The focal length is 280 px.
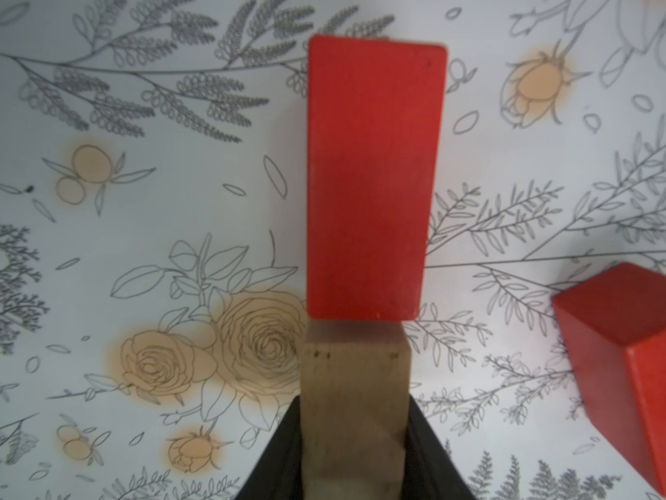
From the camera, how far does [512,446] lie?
11.5cm

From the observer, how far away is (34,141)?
0.292ft

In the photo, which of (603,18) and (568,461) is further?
(568,461)

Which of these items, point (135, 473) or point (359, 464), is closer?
point (359, 464)

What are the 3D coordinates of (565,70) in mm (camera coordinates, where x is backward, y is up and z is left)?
(-79, 50, -69)

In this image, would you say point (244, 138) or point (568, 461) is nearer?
point (244, 138)

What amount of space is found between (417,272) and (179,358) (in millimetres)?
93

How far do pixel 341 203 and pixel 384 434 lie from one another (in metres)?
0.057

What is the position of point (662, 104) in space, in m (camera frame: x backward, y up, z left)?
(-0.080, 0.042, -0.102)

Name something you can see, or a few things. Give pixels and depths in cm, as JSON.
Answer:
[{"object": "flat red block", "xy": [373, 182], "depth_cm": 6.1}, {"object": "tan building block", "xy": [355, 390], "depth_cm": 7.2}]

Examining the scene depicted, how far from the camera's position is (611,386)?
8.4cm

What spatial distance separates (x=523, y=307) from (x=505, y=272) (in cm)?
1.5

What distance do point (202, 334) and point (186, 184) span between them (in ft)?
0.163

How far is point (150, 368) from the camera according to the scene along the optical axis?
0.357 feet

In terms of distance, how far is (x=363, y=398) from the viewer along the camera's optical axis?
0.236 feet

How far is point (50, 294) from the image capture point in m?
0.102

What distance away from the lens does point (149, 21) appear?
0.262ft

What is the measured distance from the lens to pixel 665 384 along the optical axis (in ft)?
0.241
